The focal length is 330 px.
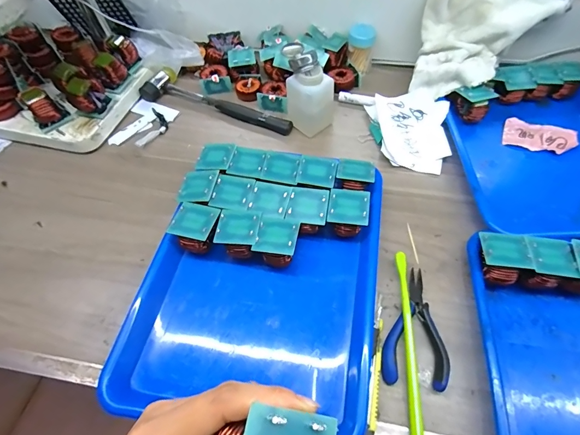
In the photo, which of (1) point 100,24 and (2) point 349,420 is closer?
(2) point 349,420

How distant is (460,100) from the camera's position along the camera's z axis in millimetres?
514

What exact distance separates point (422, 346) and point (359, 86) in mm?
446

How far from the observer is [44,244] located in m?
0.453

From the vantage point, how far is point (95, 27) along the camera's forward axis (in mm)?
615

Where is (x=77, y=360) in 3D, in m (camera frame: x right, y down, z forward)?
(-0.219, 0.149, 0.363)

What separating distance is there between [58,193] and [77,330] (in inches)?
8.45

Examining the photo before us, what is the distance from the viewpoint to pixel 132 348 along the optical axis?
350mm

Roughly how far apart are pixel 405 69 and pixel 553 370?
1.694 ft

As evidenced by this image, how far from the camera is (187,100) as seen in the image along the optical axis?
603 millimetres

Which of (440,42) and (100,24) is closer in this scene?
(440,42)

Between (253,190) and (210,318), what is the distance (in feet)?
0.510

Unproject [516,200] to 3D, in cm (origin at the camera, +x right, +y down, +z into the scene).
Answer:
(30.9, -2.3, 43.1)

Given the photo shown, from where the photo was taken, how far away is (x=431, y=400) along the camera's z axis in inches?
12.33

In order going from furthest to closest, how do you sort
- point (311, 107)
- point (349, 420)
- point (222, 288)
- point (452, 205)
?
point (311, 107) > point (452, 205) > point (222, 288) > point (349, 420)

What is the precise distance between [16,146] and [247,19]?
442 mm

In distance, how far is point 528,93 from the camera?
20.68 inches

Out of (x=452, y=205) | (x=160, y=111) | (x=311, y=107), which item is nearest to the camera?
(x=452, y=205)

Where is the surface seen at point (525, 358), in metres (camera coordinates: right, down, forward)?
(0.239, 0.143, 0.320)

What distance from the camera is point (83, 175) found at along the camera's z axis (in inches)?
20.28

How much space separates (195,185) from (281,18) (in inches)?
14.81

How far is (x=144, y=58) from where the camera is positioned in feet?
1.981

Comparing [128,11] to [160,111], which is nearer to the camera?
[160,111]
